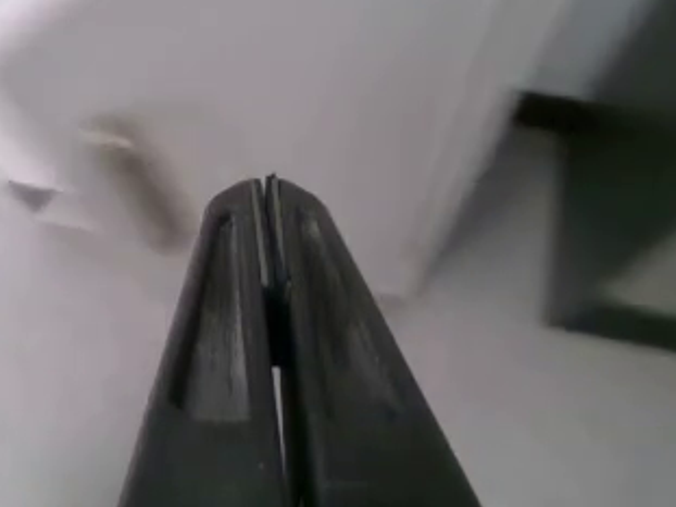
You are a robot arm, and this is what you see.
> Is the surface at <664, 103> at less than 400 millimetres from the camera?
No
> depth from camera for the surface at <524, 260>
~998 millimetres
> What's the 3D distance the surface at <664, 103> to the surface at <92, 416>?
~769 millimetres
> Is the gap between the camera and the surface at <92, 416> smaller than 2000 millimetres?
Yes
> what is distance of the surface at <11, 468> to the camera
~920 millimetres
